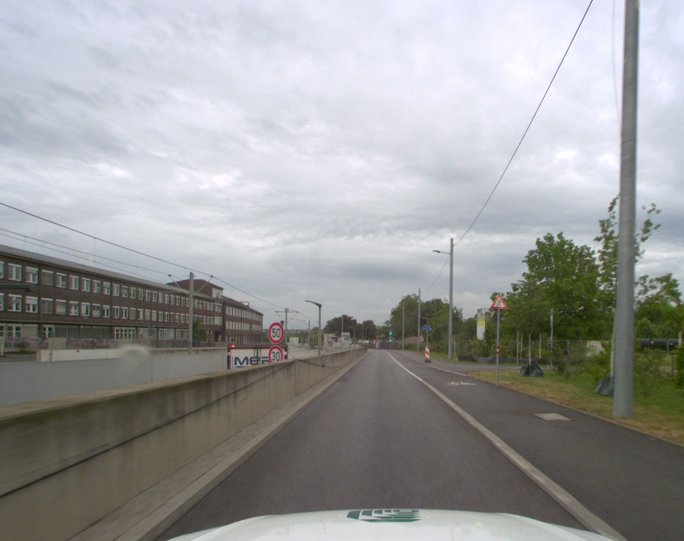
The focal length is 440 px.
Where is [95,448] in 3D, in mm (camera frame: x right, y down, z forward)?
(-1953, 1400, 3496)

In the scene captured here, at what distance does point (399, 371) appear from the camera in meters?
23.3

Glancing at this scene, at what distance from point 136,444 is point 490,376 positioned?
55.6 feet

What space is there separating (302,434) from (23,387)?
12323mm

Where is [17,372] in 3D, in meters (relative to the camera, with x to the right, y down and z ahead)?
(-10.33, 3.29, 14.64)

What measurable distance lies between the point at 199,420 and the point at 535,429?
5.24 metres

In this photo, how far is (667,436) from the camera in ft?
19.5

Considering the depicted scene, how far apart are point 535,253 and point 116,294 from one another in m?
69.6

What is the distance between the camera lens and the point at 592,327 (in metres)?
55.4

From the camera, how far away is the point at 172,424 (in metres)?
4.74

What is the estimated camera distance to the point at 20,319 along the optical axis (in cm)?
5900

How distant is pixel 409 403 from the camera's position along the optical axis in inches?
423

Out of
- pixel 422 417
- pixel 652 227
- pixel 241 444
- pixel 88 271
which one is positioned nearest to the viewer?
pixel 241 444

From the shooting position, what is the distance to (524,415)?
8.23m

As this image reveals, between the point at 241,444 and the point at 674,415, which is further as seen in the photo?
the point at 674,415

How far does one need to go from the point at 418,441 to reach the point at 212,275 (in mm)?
34007

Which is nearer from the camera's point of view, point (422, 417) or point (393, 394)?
point (422, 417)

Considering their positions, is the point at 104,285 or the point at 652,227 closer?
the point at 652,227

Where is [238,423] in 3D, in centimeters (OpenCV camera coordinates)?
(-166, 243, 695)

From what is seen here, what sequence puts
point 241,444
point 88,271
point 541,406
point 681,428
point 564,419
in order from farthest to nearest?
point 88,271 → point 541,406 → point 564,419 → point 681,428 → point 241,444

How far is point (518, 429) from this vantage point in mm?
6844

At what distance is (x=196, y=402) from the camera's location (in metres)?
5.48

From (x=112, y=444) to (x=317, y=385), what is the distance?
11.1 metres
